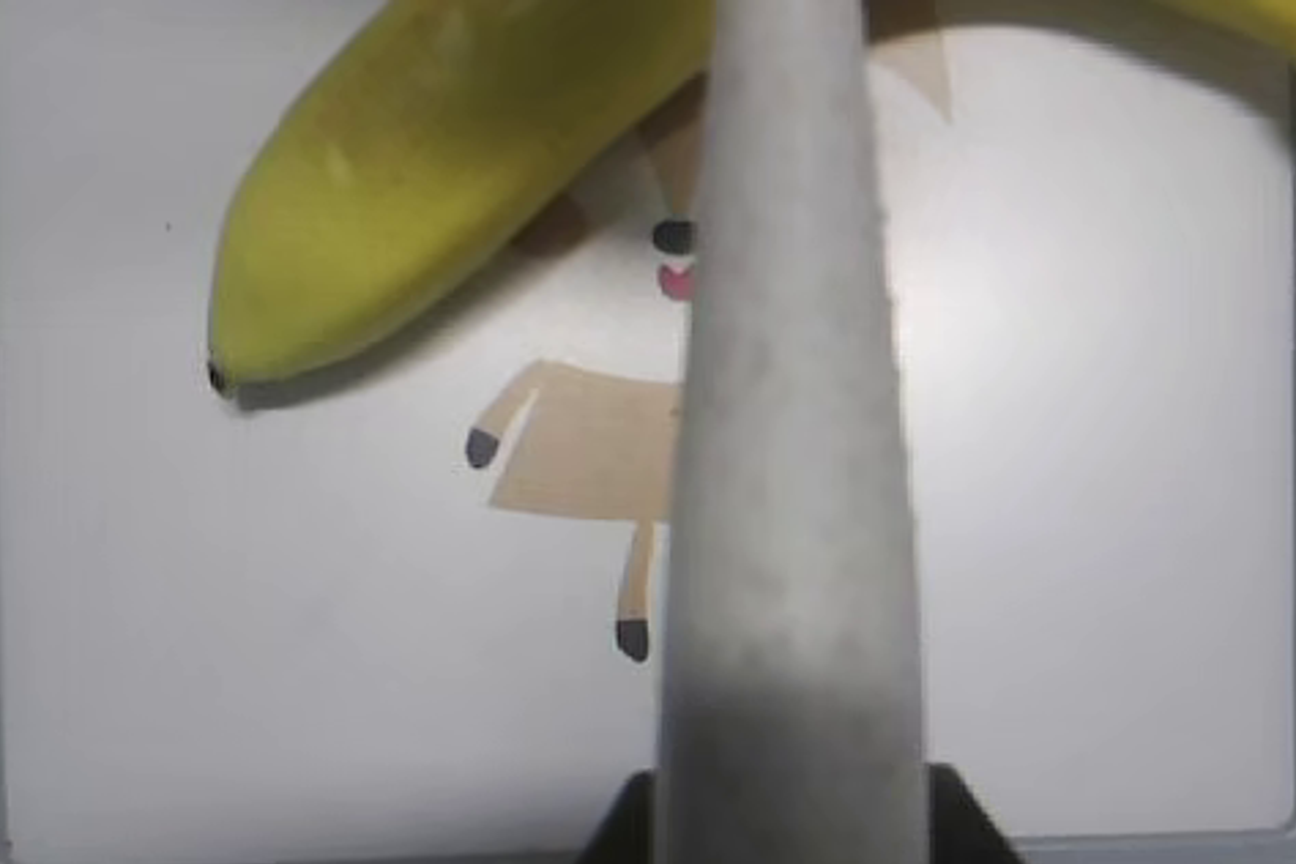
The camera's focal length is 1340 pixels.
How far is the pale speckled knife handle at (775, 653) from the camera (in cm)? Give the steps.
Physical size ≈ 1.6 cm
Edges: (665, 653), (917, 653)
Size in the image = 917 - 665 = 252 px
Distance from the camera = focal length · physical size / size in the image = 1340 · 1.6 / 252 = 8.5 cm
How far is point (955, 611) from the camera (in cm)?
21.9
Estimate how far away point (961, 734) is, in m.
0.220
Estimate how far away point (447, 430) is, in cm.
21.3
